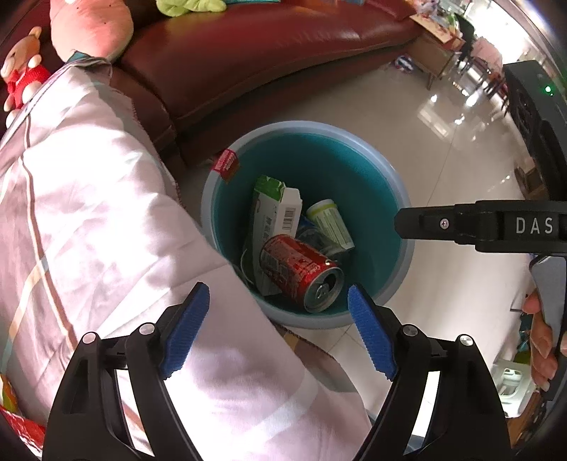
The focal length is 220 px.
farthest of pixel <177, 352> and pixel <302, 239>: pixel <302, 239>
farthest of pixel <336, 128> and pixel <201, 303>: pixel <336, 128>
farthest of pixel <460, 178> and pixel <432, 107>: pixel <432, 107>
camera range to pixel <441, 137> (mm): 933
